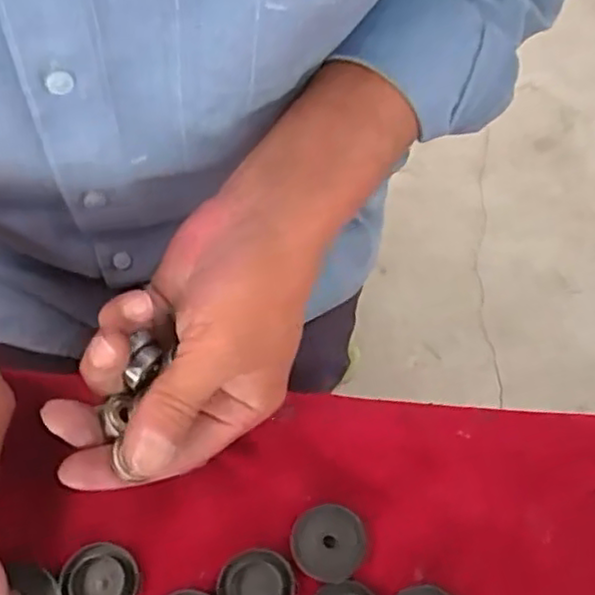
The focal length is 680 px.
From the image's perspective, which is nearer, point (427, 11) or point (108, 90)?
point (108, 90)

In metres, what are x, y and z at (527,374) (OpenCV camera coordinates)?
(0.363, 0.122, 1.049)

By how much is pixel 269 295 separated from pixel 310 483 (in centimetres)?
9.3

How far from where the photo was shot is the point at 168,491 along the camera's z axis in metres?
0.314

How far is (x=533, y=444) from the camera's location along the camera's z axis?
32.1 cm

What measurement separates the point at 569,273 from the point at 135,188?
1.056 metres

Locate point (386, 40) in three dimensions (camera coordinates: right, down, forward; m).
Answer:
(0.044, -0.126, 0.342)

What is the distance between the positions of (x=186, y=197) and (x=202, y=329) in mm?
133

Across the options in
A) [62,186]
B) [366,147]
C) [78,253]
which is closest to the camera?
[366,147]

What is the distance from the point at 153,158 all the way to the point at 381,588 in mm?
231

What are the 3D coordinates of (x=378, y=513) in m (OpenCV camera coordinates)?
(0.037, 0.099, 0.307)

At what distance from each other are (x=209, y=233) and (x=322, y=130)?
0.072 m

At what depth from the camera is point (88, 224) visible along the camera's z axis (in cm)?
39.5

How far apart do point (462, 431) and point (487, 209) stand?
93.4 cm

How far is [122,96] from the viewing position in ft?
1.023

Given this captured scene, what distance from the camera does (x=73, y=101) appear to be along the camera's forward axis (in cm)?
30.9

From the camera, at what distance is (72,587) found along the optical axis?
30.0cm

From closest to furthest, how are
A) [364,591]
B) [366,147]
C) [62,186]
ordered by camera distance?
1. [364,591]
2. [366,147]
3. [62,186]

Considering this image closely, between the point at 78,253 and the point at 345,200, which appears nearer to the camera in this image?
the point at 345,200

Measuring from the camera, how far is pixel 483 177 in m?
1.209

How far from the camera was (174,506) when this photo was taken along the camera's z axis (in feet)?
1.023

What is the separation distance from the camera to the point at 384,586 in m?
0.297

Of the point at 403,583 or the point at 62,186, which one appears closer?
the point at 403,583
